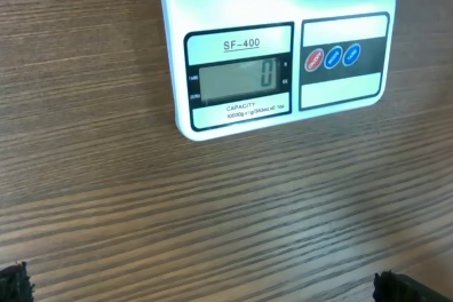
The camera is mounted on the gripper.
**Question:** Need the left-right offset of the scale at (278, 36) wrt the fingertips.
Options: 1.5 in to the right | 1.5 in to the left
**Answer:** 1.5 in to the right

**Question:** What's the range from the camera to the scale at (278, 36)?
Options: 4.6 in | 1.4 in | 8.4 in | 2.5 in
**Answer:** 8.4 in

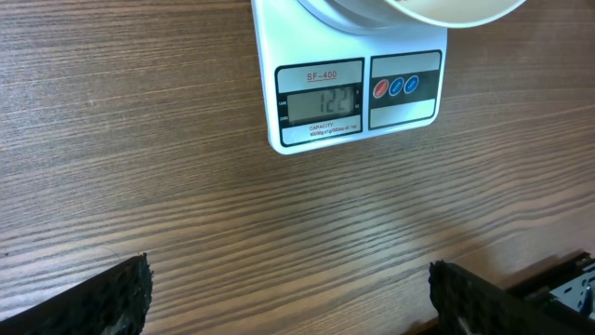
**Question:** Need the left-right offset of the scale at (351, 66) wrt the fingertips.
Options: 1.5 in to the left | 1.5 in to the right
**Answer:** 1.5 in to the right

**Question:** What's the range from the camera to the scale at (351, 66)?
Options: 3.9 in | 8.4 in | 1.8 in | 18.1 in
**Answer:** 8.4 in

